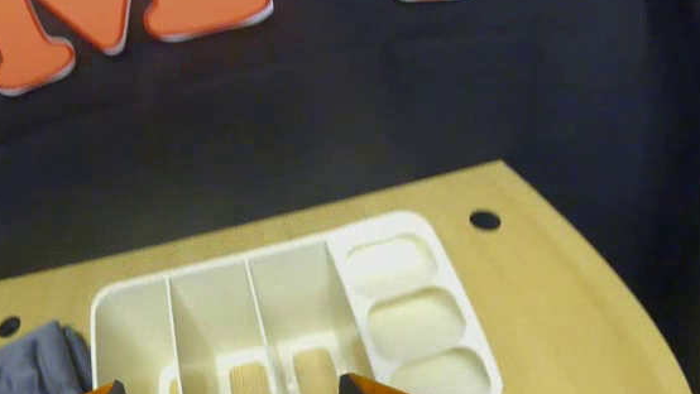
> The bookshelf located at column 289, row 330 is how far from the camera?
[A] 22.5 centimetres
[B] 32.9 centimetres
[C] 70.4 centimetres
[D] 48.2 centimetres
D
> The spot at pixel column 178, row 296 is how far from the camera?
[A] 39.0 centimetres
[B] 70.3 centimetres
A
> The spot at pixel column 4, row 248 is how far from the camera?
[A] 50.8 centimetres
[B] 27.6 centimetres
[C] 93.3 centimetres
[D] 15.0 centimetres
A
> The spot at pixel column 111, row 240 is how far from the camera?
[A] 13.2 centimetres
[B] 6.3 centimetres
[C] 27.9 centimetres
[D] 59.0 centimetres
D
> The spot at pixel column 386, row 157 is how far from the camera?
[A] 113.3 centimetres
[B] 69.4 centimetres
B
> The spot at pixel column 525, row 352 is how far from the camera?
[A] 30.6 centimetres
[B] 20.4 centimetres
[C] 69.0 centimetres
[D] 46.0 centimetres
D
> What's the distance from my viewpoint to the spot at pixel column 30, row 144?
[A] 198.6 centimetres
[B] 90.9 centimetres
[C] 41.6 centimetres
C
